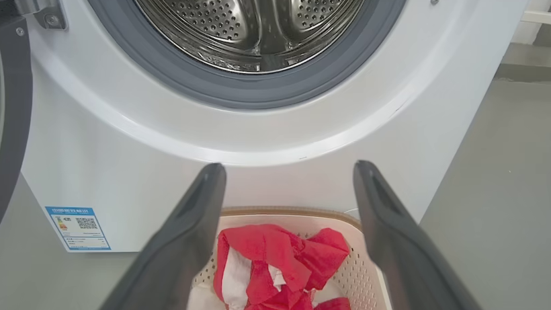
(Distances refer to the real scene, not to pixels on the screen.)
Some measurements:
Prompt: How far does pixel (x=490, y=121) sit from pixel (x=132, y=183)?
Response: ~1.073 m

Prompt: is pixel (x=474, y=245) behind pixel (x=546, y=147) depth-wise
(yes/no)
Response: No

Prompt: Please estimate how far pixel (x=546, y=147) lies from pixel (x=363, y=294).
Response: Best guess: 0.873 m.

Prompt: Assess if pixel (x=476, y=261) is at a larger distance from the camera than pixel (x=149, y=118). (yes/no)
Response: Yes

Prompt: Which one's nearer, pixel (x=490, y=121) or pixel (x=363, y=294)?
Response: Pixel (x=363, y=294) sits closer.

